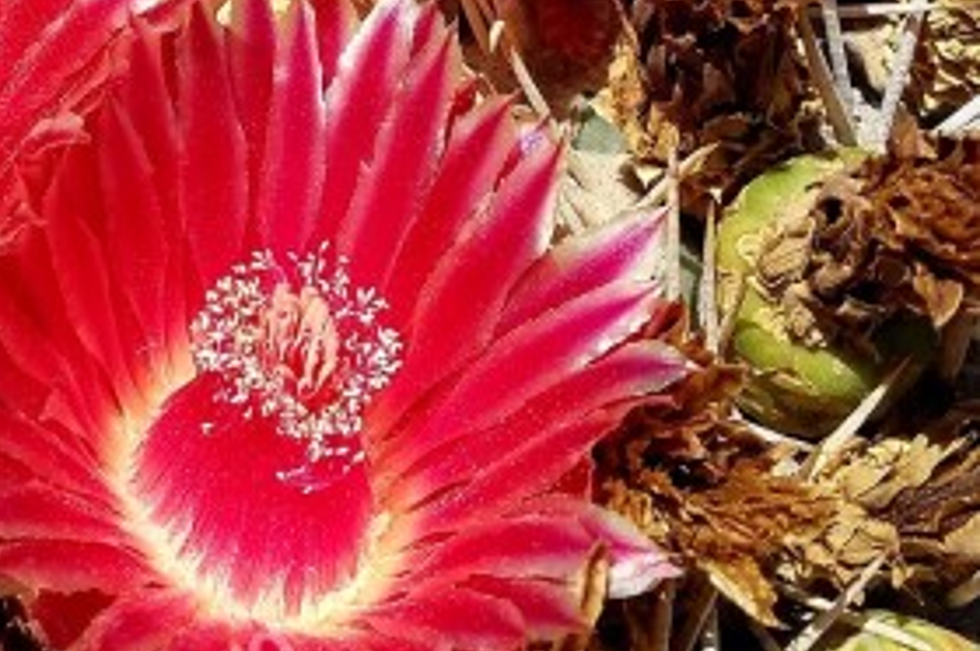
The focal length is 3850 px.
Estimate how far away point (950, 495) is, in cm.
25.6
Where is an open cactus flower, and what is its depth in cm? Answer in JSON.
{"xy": [299, 397], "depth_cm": 24.9}
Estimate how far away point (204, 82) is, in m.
0.255
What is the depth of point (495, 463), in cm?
24.6
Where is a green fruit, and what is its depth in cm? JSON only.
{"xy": [775, 337], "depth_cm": 26.3}
